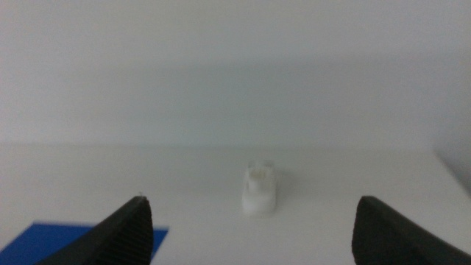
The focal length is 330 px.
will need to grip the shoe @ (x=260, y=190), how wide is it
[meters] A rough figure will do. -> 0.05 meters
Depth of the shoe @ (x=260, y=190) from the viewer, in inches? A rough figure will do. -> 19 inches
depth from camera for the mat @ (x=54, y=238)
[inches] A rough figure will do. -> 17 inches
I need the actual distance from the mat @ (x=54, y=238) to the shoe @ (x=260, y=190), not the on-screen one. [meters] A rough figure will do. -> 0.28 meters
